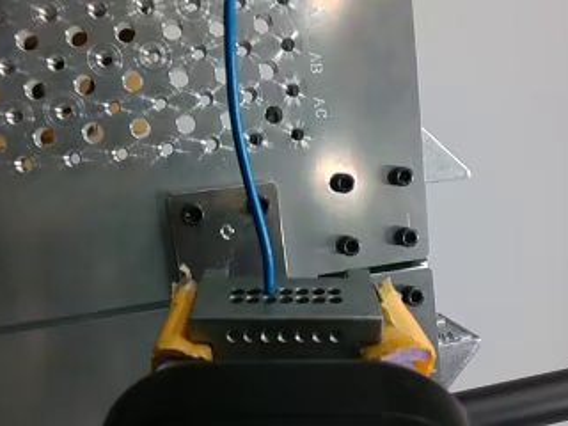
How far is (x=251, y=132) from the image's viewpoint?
24.6cm

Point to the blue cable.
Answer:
[242, 134]

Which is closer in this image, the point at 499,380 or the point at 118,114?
the point at 118,114

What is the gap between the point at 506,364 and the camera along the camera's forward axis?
0.33m

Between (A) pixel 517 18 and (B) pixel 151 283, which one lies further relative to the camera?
(A) pixel 517 18

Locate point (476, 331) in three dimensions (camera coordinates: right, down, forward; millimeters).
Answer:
(116, 71, 322)

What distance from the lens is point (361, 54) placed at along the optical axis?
25.2 centimetres

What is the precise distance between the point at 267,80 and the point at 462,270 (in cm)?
16.0

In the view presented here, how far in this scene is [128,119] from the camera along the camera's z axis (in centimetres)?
23.4

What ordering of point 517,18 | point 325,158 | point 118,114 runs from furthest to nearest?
1. point 517,18
2. point 325,158
3. point 118,114

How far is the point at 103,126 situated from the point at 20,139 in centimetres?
3.4

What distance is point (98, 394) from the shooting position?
0.796 ft

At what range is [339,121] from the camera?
25.3cm

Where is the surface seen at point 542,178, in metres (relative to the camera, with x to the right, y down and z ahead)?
(0.147, -0.020, 0.309)

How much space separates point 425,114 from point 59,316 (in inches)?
8.19

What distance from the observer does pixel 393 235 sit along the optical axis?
26.4cm

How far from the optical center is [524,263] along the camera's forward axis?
31.7 centimetres

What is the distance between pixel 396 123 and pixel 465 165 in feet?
0.21
